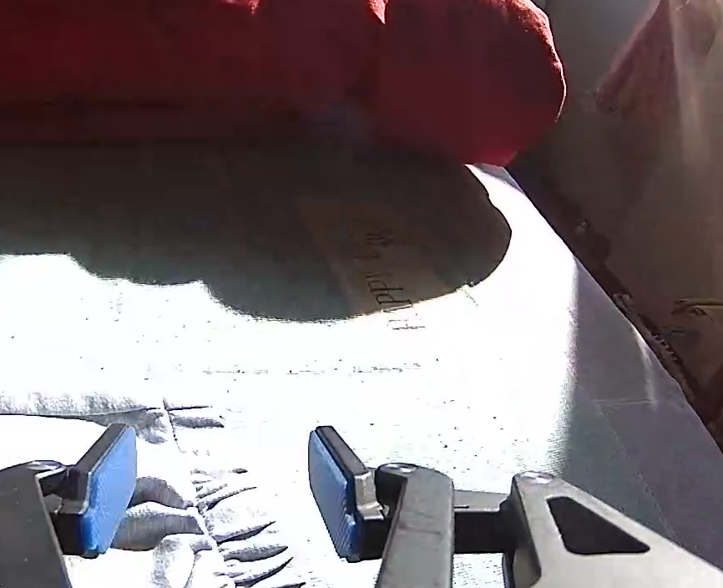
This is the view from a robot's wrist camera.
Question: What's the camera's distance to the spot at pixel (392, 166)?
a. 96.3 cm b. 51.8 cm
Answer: b. 51.8 cm

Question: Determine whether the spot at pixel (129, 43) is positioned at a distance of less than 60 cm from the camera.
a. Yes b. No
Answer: a. Yes

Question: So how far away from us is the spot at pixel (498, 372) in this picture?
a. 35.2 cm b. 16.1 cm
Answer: a. 35.2 cm

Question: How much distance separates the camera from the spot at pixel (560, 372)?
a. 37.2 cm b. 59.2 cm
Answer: a. 37.2 cm

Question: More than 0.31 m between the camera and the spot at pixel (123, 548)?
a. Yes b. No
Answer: b. No

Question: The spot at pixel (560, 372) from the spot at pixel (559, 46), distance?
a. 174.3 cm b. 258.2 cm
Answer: a. 174.3 cm

